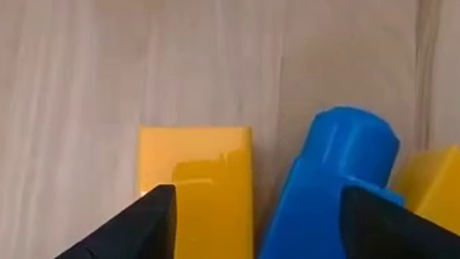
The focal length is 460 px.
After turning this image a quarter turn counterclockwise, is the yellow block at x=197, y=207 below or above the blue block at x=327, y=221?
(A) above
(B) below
(B) below
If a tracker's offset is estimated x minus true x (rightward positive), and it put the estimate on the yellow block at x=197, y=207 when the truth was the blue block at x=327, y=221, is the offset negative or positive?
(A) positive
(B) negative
(B) negative
